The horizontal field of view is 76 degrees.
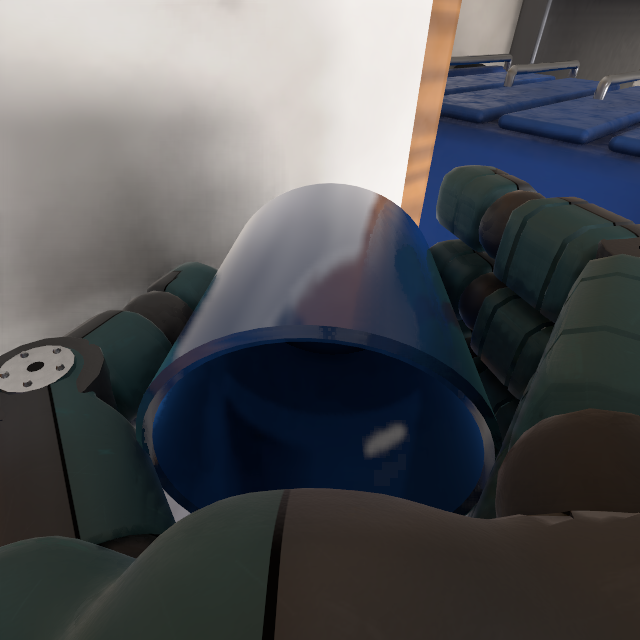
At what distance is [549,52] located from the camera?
1.75 metres

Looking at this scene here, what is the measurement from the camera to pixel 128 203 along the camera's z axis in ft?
0.52

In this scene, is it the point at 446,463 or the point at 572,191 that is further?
the point at 572,191

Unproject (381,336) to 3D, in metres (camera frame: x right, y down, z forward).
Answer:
(0.012, 0.003, 0.078)

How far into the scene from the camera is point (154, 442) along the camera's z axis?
10.3 cm

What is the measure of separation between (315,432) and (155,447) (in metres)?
0.07

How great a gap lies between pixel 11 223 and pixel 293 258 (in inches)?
3.99

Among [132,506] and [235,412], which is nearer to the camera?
[132,506]

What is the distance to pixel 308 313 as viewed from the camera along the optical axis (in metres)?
0.08

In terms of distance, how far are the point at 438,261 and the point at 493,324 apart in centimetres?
3.8

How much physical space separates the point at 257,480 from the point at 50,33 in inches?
5.93

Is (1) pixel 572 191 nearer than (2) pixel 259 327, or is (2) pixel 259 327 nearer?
(2) pixel 259 327

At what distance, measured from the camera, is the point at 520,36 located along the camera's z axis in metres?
1.70

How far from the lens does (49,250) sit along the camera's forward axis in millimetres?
146

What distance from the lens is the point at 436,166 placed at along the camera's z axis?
2.714 feet

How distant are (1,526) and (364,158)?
0.726 feet

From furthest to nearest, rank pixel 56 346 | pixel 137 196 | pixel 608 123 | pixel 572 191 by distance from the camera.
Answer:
pixel 608 123 > pixel 572 191 > pixel 137 196 > pixel 56 346

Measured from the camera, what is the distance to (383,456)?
14.6 centimetres

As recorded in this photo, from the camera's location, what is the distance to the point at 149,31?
13.6cm

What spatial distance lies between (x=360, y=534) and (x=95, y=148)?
0.509 ft

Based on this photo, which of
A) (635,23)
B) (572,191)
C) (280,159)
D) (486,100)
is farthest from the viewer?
(635,23)

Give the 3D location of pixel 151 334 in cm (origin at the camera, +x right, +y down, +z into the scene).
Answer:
(-5.3, 0.5, 12.9)

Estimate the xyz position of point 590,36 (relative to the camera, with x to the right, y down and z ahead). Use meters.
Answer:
(1.282, -1.344, 1.945)
